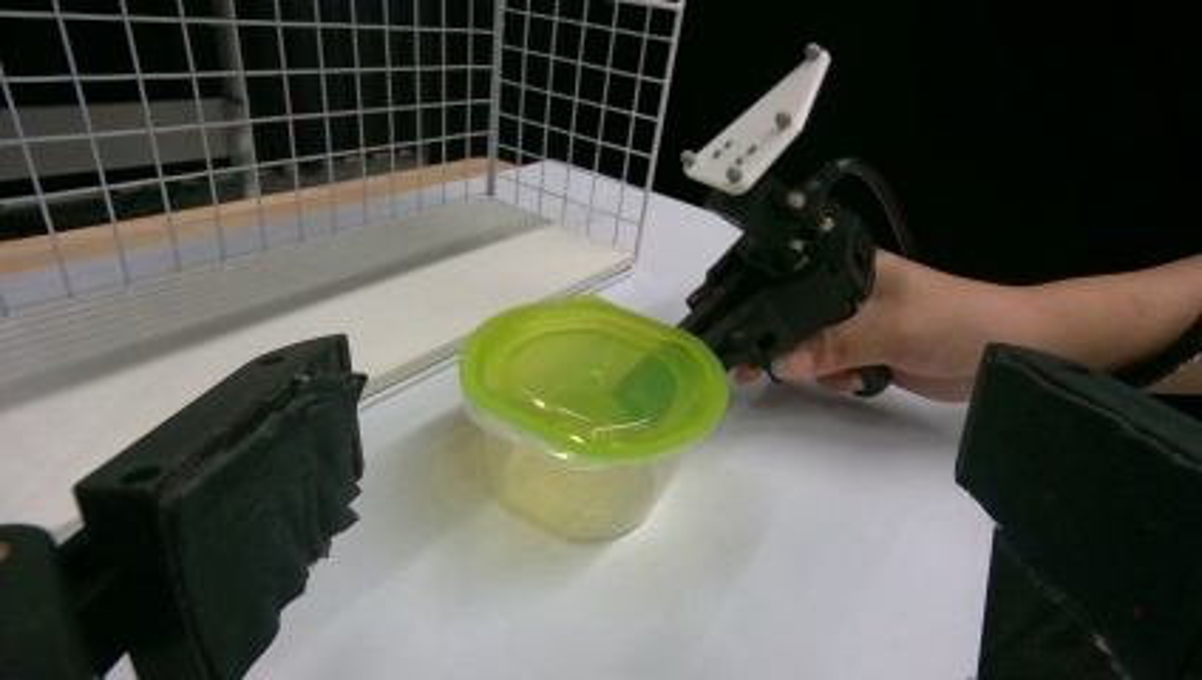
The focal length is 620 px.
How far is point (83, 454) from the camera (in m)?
0.228
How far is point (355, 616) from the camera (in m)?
0.205
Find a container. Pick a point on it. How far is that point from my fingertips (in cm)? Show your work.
Where the fingertips would meet: at (653, 381), depth ≈ 11.4 cm
Container: at (593, 386), depth ≈ 25.9 cm
Ahead = object depth - fingertip depth = 25.9 - 11.4 = 14.5 cm
Right of the fingertips ≈ -1.3 cm
Down from the fingertips ≈ 1.2 cm
Total distance = sqrt(ahead^2 + right^2 + down^2) = sqrt(14.5^2 + (-1.3)^2 + 1.2^2) = 14.6 cm
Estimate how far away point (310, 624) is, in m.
0.200
